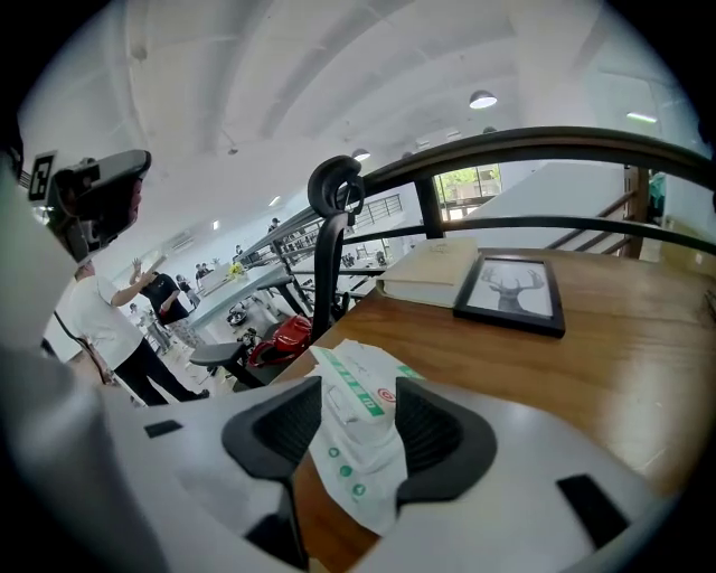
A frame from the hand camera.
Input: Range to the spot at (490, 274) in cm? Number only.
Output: 26.4
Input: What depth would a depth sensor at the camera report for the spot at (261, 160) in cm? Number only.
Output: 327.9
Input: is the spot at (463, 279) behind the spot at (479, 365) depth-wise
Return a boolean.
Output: true
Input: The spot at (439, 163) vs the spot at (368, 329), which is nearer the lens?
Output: spot at (368, 329)
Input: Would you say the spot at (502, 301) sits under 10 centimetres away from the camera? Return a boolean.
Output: false
